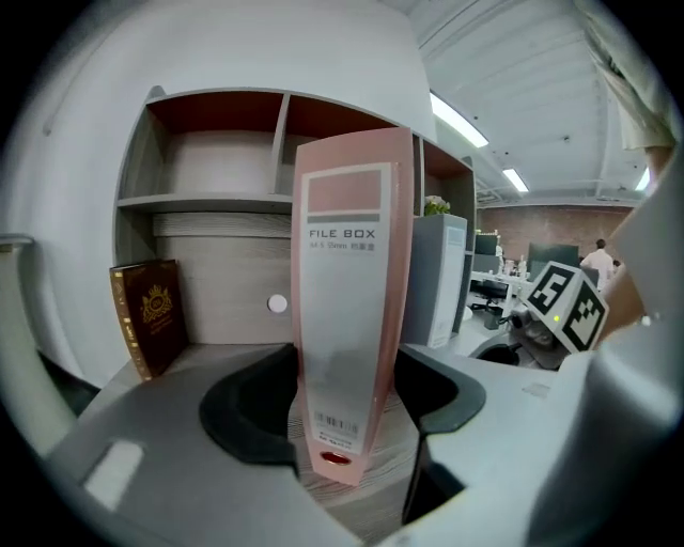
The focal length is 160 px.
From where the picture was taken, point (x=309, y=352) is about 0.076 m away.
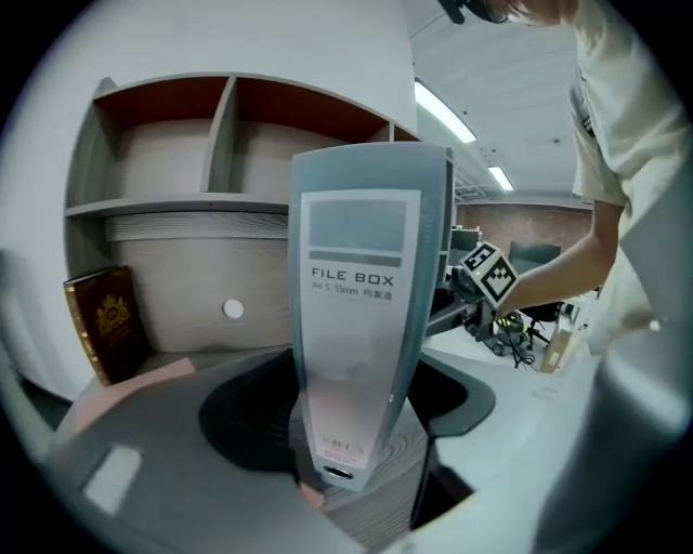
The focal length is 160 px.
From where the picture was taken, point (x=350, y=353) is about 0.063 m away.
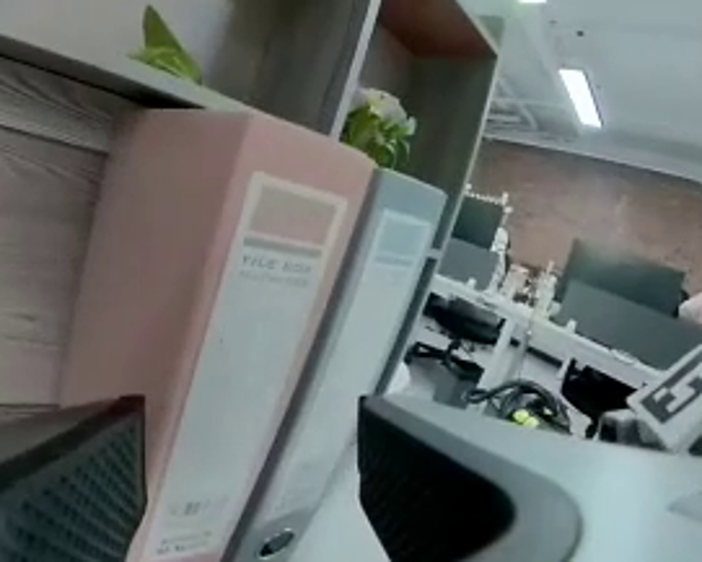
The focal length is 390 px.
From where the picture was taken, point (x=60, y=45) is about 0.137 m away.
